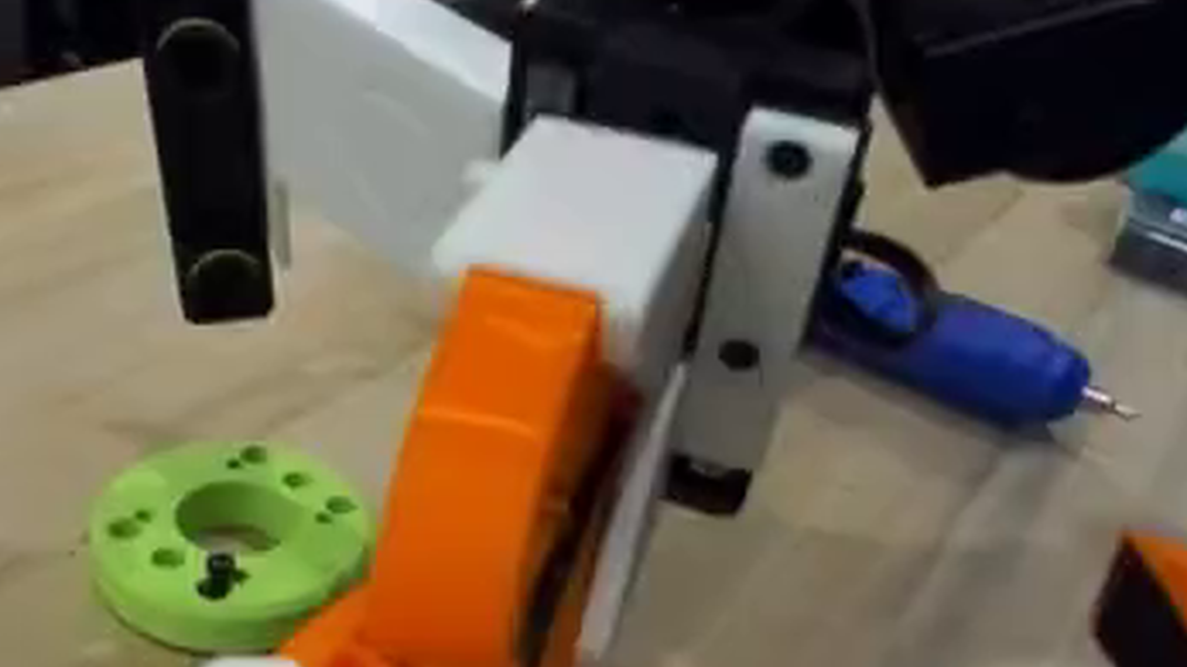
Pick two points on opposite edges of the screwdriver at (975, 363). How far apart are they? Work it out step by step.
Physical size ≈ 4.8 cm
Opposite edges: (952, 410), (1001, 312)
Size in pixels = sqrt((1001 - 952)^2 + (410 - 312)^2) = 110 px
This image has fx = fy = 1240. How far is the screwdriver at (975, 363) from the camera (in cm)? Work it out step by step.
Distance from the camera = focal length * physical size / size in pixels = 1240 * 4.8 / 110 = 54.1 cm
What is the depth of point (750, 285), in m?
0.211
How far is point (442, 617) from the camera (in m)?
0.132
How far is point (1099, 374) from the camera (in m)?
0.636
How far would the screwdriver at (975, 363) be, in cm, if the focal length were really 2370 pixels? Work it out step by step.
Distance from the camera = focal length * physical size / size in pixels = 2370 * 4.8 / 110 = 103.4 cm
